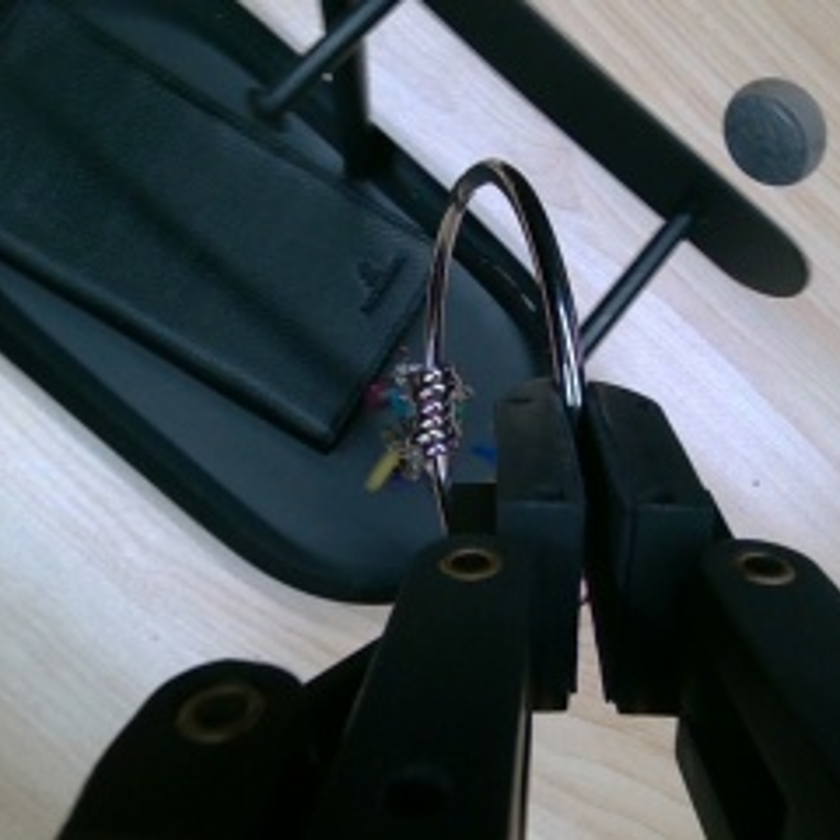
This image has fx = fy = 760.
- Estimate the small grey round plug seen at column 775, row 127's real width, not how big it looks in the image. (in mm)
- around 47 millimeters
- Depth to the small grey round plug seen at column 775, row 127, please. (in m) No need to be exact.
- around 0.34 meters
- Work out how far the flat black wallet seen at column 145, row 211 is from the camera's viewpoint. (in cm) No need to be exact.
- around 30 centimeters
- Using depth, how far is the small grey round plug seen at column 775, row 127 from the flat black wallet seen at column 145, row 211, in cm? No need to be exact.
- around 27 centimeters
